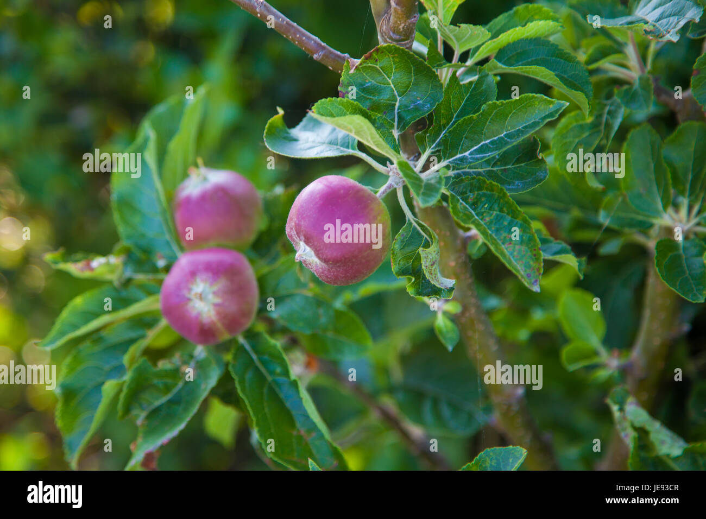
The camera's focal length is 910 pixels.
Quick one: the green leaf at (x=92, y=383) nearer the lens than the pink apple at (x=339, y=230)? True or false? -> false
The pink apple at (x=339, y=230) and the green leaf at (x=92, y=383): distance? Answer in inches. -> 7.8 in
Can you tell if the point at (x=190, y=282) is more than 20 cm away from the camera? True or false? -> true
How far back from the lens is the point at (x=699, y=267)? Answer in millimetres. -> 426 mm
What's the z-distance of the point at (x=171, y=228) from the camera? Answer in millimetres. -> 519 mm
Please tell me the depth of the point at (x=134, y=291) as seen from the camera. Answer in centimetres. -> 51.2 cm
